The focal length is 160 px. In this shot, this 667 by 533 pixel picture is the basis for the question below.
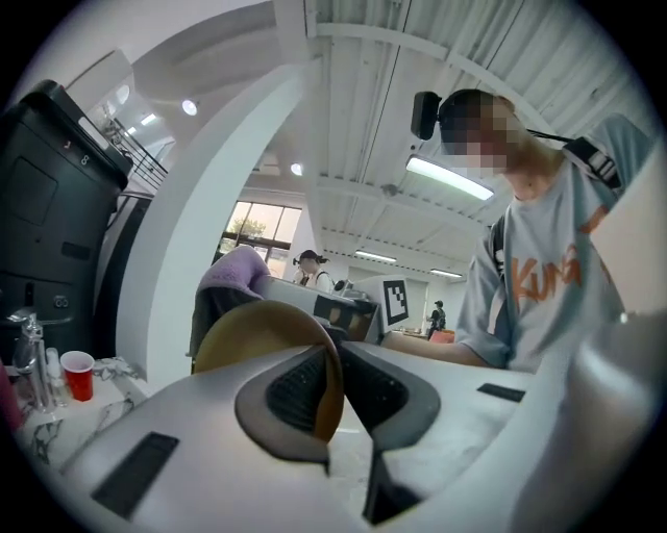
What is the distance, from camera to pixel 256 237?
569.2cm

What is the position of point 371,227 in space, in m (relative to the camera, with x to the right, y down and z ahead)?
(0.871, -0.873, 3.362)

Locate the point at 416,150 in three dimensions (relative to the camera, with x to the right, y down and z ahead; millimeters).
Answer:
(975, -1352, 1453)

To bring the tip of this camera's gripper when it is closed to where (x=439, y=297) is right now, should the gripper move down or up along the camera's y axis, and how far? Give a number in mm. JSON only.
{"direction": "down", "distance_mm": 1023}

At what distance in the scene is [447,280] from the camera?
5052mm

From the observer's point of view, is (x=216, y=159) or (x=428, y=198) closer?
(x=216, y=159)

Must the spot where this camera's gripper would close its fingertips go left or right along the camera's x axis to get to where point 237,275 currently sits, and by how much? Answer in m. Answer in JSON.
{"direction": "left", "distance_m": 0.079}

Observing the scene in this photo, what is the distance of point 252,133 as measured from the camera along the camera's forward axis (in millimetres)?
512

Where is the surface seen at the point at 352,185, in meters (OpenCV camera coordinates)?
(0.321, -1.255, 2.266)

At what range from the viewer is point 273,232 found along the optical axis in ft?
18.95

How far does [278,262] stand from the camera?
18.886ft

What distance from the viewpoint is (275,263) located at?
18.832 ft

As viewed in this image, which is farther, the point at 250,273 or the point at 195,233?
the point at 195,233

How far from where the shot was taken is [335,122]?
4.453ft

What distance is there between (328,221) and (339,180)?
140.8 centimetres

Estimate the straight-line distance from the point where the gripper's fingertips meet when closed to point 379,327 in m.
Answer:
0.07

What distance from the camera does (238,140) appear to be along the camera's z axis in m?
0.45

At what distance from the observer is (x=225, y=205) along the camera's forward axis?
0.52 m

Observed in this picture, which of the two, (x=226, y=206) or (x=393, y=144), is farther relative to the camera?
(x=393, y=144)

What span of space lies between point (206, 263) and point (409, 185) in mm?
2533

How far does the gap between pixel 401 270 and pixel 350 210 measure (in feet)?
11.12

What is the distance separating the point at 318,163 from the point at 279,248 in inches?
169.08

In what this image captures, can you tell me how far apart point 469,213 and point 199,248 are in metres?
3.47

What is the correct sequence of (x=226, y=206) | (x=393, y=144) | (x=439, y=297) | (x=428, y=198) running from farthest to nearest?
(x=439, y=297), (x=428, y=198), (x=393, y=144), (x=226, y=206)

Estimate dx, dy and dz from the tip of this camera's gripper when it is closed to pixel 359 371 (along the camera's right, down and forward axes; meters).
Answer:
(0.008, 0.008, -0.027)

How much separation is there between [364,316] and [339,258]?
530.6 cm

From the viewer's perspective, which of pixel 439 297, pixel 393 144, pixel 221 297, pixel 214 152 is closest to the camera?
pixel 221 297
